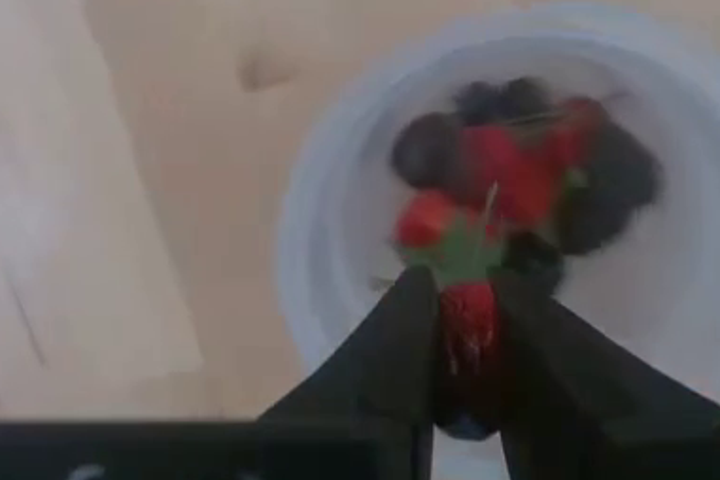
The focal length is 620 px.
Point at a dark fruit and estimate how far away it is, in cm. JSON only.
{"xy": [424, 157], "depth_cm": 20.4}
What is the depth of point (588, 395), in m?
0.062
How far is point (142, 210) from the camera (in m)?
0.221
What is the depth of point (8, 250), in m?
0.230
